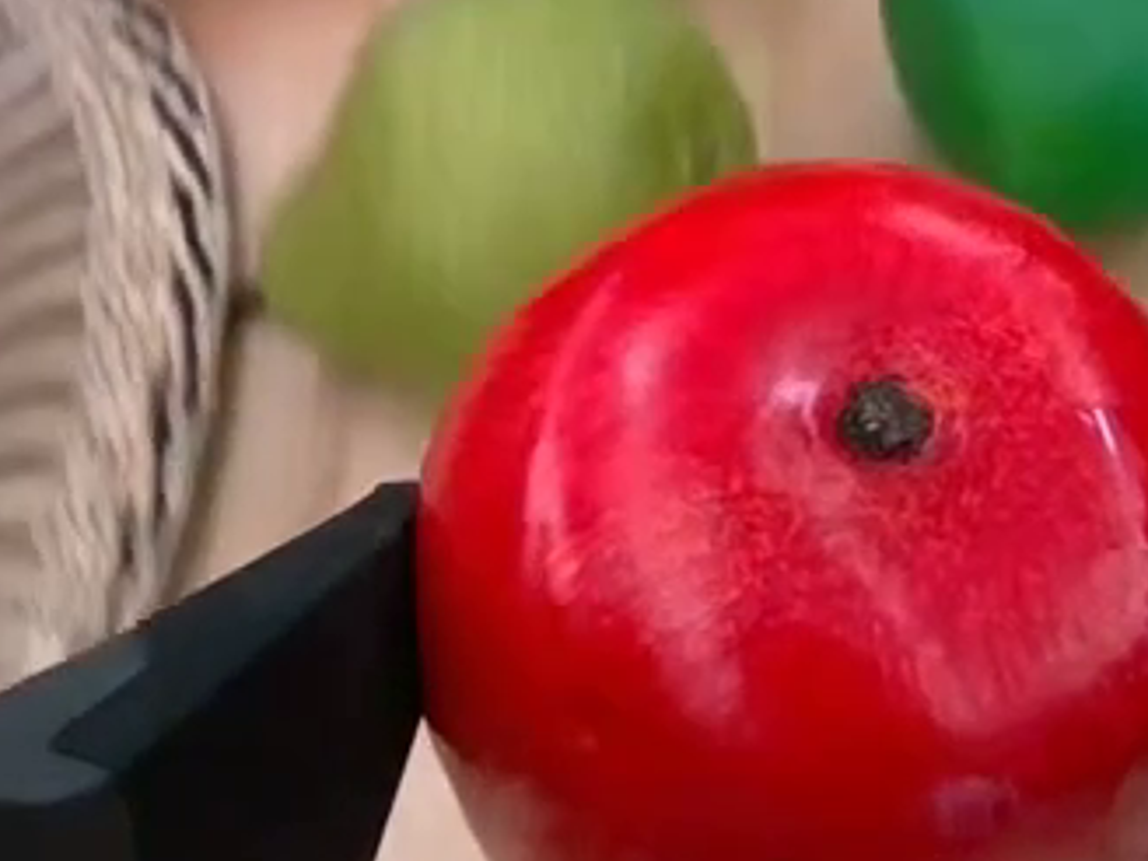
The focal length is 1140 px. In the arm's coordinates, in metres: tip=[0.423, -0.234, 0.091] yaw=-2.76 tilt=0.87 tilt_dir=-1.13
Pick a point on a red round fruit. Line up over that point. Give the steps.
Red round fruit: pixel (834, 551)
Where the gripper would land: (824, 549)
Gap right in the image ≈ 0.000 m
Gap up in the image ≈ -0.011 m
Image right, in the arm's axes = (cos(yaw), sin(yaw)) = (cos(-2.76), sin(-2.76)) = (-0.928, -0.372)
Image up, in the arm's axes = (-sin(yaw), cos(yaw)) = (0.372, -0.928)
Move = gap right × image right + gap up × image up = 0.000 × (-0.928, -0.372) + (-0.011) × (0.372, -0.928) = (-0.004, 0.010) m
Goal = tip + move = (0.423, -0.234) + (-0.004, 0.010) = (0.419, -0.224) m
Distance to move = √((-0.004)² + 0.010²) = 0.011 m
Lined up already (within 0.02 m)? 0.011 < 0.02, so yes
